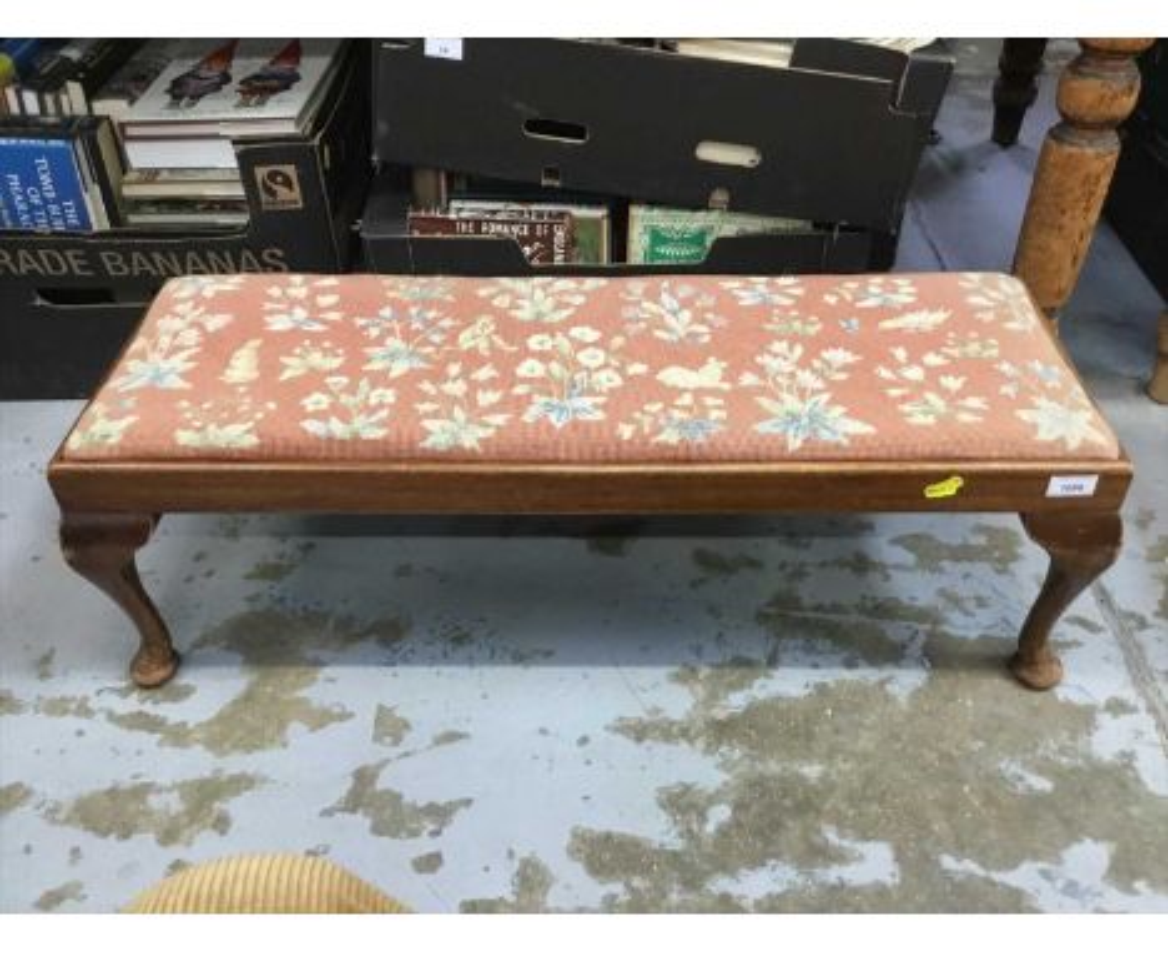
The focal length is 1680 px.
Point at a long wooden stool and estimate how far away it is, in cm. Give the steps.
Pixel: (590, 415)
Endpoints: (81, 415), (1099, 415)
Apparent size = 1099 − 81 = 1018 px
True size ≈ 85.0 cm
Distance from the camera = focal length × true size / apparent size = 1680 × 85.0 / 1018 = 140.3 cm
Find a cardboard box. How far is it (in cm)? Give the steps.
Pixel: (665, 121)
Endpoints: (375, 101), (924, 141)
Apparent size = √((924 − 375)² + (141 − 101)²) = 550 px
True size ≈ 54.0 cm
Distance from the camera = focal length × true size / apparent size = 1680 × 54.0 / 550 = 164.9 cm
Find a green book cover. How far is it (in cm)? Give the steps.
Pixel: (692, 233)
Endpoints: (630, 238), (809, 223)
Apparent size = √((809 − 630)² + (238 − 223)²) = 180 px
True size ≈ 18.6 cm
Distance from the camera = focal length × true size / apparent size = 1680 × 18.6 / 180 = 173.6 cm
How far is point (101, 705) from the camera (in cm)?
152.4
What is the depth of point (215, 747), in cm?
148.9
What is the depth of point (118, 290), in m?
1.797
